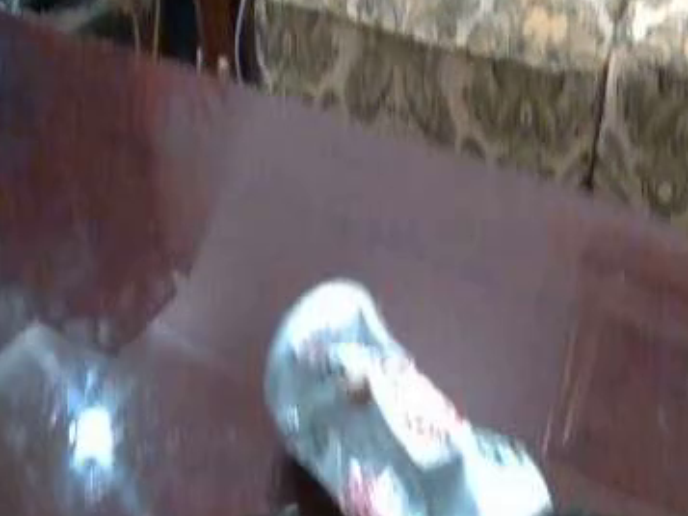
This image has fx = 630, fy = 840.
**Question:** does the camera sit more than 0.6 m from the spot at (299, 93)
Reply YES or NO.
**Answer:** YES

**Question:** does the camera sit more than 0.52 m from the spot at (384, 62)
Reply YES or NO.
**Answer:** YES

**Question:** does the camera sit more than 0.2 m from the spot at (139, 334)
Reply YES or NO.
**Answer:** YES

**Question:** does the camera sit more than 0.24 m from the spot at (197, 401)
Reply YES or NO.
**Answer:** YES

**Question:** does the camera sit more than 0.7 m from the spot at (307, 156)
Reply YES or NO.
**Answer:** NO

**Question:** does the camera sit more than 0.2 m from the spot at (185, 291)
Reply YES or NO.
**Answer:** YES

